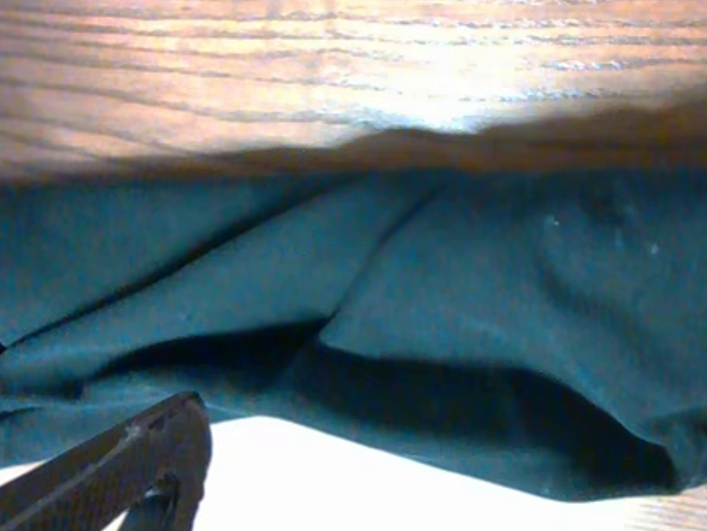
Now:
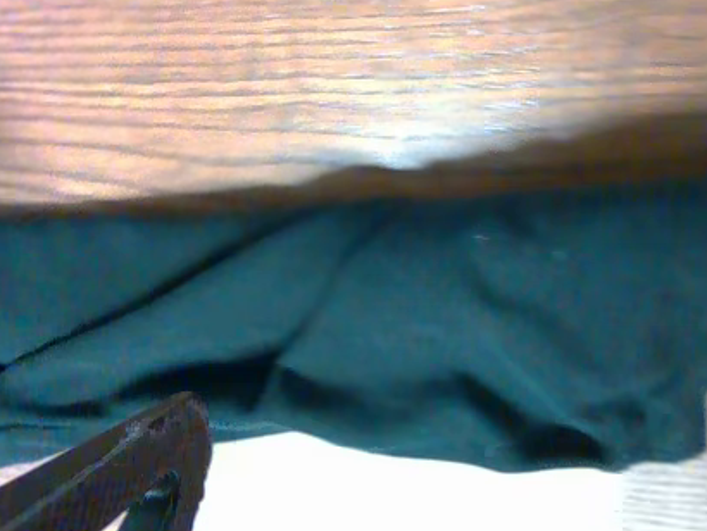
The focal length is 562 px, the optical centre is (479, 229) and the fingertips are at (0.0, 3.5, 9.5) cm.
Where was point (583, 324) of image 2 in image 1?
[669, 332]
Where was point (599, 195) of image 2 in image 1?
[706, 180]
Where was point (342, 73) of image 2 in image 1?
[386, 16]
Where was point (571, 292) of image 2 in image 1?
[660, 294]
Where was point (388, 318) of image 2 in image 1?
[435, 312]
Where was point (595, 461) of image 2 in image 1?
[657, 480]
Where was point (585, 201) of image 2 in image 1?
[688, 187]
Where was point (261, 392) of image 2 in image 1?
[281, 384]
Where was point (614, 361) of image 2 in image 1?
[696, 374]
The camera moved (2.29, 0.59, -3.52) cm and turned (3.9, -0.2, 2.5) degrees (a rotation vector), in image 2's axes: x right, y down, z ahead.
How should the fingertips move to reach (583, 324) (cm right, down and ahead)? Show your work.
Same point in image 1: (669, 332)
Lens distortion: small
Corrected for the turn = (669, 332) rotated by (-3.9, 0.2, -2.5) degrees = (679, 364)
Disparity in x = 679 − 583 = 96 px
Pixels from centre = 679 − 479 = 200 px
Depth = (focal length × move right − pixels from centre × move ahead) ÷ disparity = (562 × 2.29 − 200 × (-3.52)) ÷ 96 = (1286.98 − (-704)) ÷ 96 = 1990.98 ÷ 96 = 20.7 cm
Right of the camera = (x − centre x) × depth ÷ focal length = (583 − 479) × 20.7 ÷ 562 = 3.8 cm
Down from the camera = (y − centre y) × depth ÷ focal length = (324 − 229) × 20.7 ÷ 562 = 3.5 cm
Offset = (right, down, depth) − fingertips = (3.8, 3.5, 20.7) − (0.0, 3.5, 9.5) = (3.8, 0.0, 11.2) cm
Would the fingertips close on that exact spot? no
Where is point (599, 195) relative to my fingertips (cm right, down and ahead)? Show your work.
Same point in image 1: (706, 180)
Lens distortion: small
Corrected for the turn = (706, 180) rotated by (-3.9, 0.2, -2.5) degrees = (706, 208)
Disparity in x = 706 − 599 = 107 px
Pixels from centre = 706 − 479 = 227 px
Depth = (focal length × move right − pixels from centre × move ahead) ÷ disparity = (562 × 2.29 − 227 × (-3.52)) ÷ 107 = (1286.98 − (-799.04)) ÷ 107 = 2086.02 ÷ 107 = 19.5 cm
Right of the camera = (x − centre x) × depth ÷ focal length = (599 − 479) × 19.5 ÷ 562 = 4.2 cm
Down from the camera = (y − centre y) × depth ÷ focal length = (195 − 229) × 19.5 ÷ 562 = -1.2 cm
Offset = (right, down, depth) − fingertips = (4.2, -1.2, 19.5) − (0.0, 3.5, 9.5) = (4.2, -4.7, 10.0) cm
Would the fingertips close on that exact spot? no
